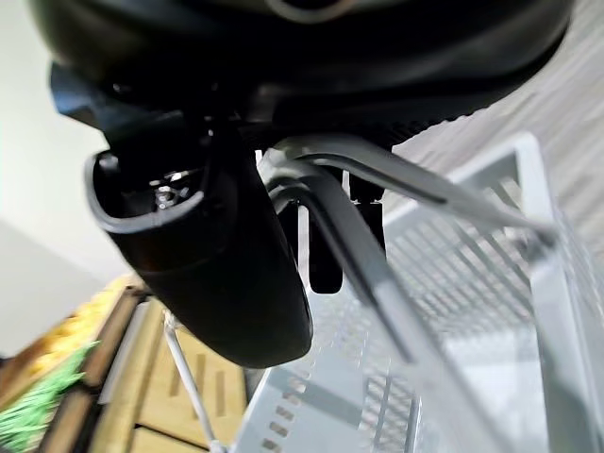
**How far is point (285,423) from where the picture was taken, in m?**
0.284 m

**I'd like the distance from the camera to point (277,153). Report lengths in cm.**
7.5 cm

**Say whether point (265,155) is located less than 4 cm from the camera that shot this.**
no

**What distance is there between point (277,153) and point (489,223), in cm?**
11.0 cm

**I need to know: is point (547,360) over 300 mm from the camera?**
no

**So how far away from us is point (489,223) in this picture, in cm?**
13.1 cm

